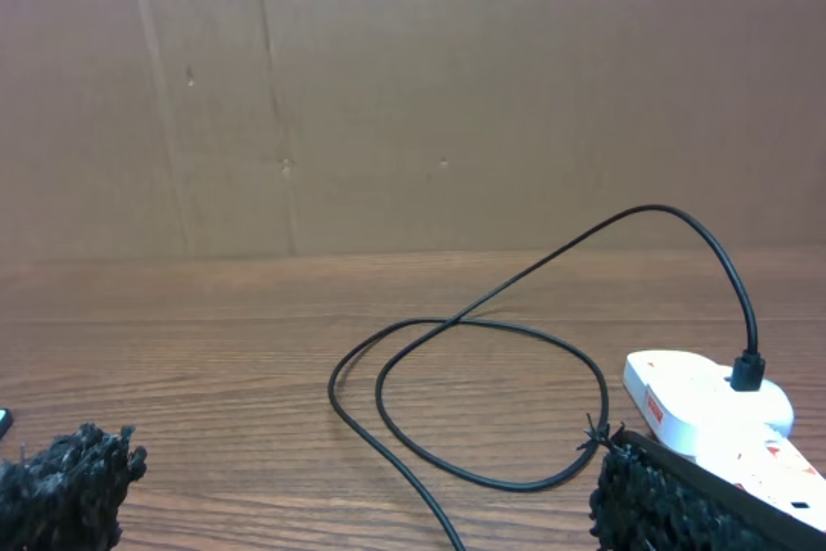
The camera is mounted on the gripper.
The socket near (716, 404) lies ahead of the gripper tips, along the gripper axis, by 16.4 cm.
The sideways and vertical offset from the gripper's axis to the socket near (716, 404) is 20.7 cm to the right and 12.1 cm down.
